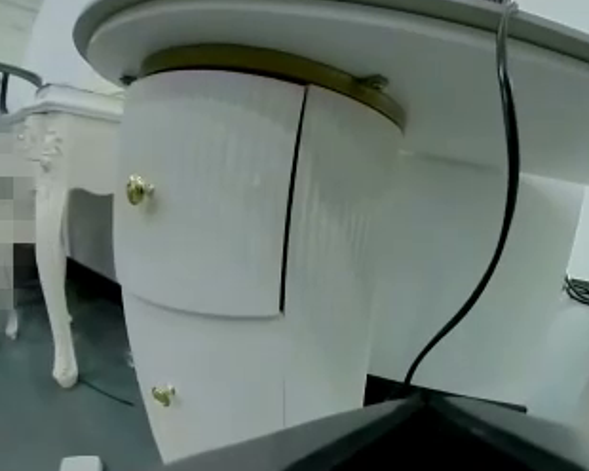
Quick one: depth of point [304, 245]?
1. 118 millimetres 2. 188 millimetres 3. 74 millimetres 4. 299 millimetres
4
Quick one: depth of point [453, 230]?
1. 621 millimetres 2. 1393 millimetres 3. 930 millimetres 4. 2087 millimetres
1
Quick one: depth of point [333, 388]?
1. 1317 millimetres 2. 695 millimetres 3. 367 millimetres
3
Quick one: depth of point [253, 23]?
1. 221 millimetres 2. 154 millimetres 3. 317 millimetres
1
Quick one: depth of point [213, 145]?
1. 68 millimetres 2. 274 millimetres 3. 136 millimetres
2
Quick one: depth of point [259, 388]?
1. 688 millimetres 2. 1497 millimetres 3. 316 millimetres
3
